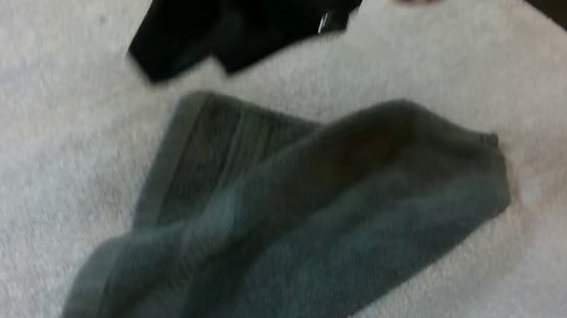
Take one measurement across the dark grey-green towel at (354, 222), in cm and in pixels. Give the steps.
Physical size ≈ 29.6 cm
Edges: (84, 266), (509, 197)
Apparent size = √((509 − 84)² + (266 − 197)²) = 431 px
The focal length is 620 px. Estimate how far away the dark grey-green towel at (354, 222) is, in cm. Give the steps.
Distance from the camera = focal length × physical size / apparent size = 620 × 29.6 / 431 = 42.6 cm
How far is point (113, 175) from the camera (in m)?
0.399
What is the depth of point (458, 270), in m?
0.418
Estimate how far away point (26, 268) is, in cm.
35.1
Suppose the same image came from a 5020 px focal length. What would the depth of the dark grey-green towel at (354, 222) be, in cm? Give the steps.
Distance from the camera = focal length × physical size / apparent size = 5020 × 29.6 / 431 = 344.8 cm
